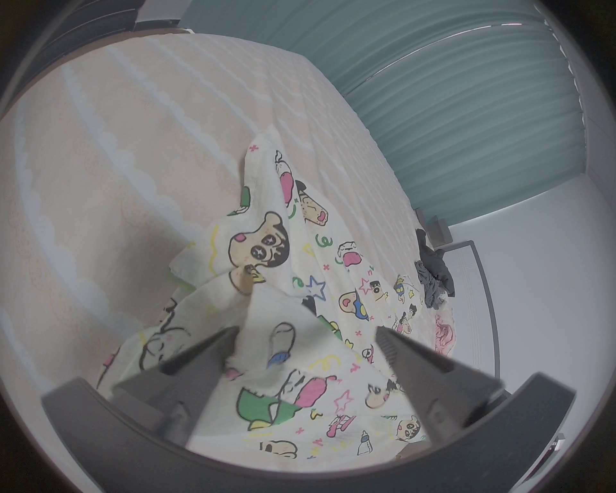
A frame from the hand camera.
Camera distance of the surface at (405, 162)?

Around 1185 mm.

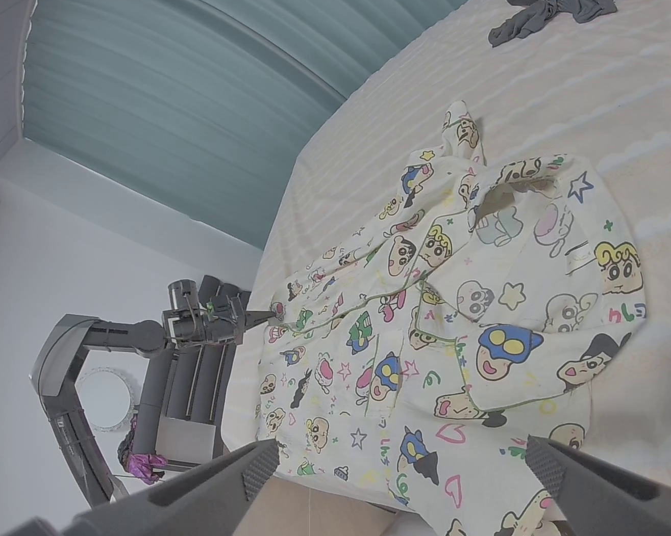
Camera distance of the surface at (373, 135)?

Around 643 mm.

